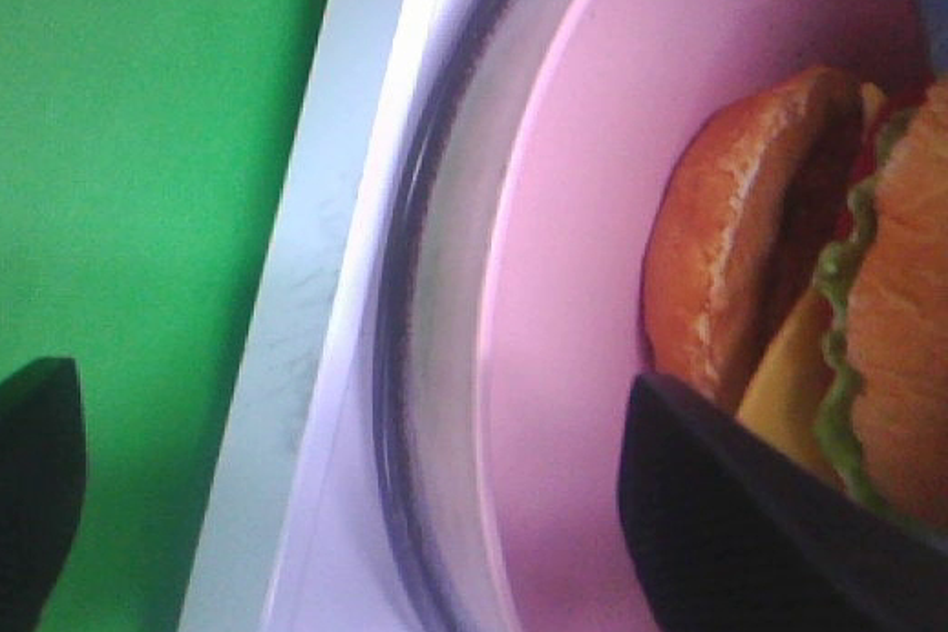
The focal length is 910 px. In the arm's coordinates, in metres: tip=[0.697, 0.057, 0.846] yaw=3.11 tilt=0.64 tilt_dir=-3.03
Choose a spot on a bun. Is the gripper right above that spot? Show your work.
Bun: at (751, 209)
Spot straight below the gripper: (84, 238)
Error right in the image ≈ 0.121 m
Error up in the image ≈ 0.005 m
Image right, in the arm's axes = (cos(yaw), sin(yaw)) = (cos(3.11), sin(3.11)) = (-1.000, 0.032)
Image up, in the arm's axes = (-sin(yaw), cos(yaw)) = (-0.032, -1.000)
Move = error right · image right + error up · image up = 0.121 · (-1.000, 0.032) + 0.005 · (-0.032, -1.000) = (-0.121, -0.001) m
Goal = tip + move = (0.697, 0.057) + (-0.121, -0.001) = (0.576, 0.056) m
Length of the move = √((-0.121)² + (-0.001)²) = 0.121 m
Lined up (within 0.02 m)? 0.121 ≥ 0.02, so no
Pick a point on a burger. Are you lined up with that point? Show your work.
Burger: at (795, 210)
Spot straight below the gripper: (84, 238)
Error right in the image ≈ 0.136 m
Error up in the image ≈ 0.002 m
Image right, in the arm's axes = (cos(yaw), sin(yaw)) = (cos(3.11), sin(3.11)) = (-1.000, 0.032)
Image up, in the arm's axes = (-sin(yaw), cos(yaw)) = (-0.032, -1.000)
Move = error right · image right + error up · image up = 0.136 · (-1.000, 0.032) + 0.002 · (-0.032, -1.000) = (-0.136, 0.002) m
Goal = tip + move = (0.697, 0.057) + (-0.136, 0.002) = (0.561, 0.059) m
Length of the move = √((-0.136)² + 0.002²) = 0.136 m
Lined up (within 0.02 m)? 0.136 ≥ 0.02, so no
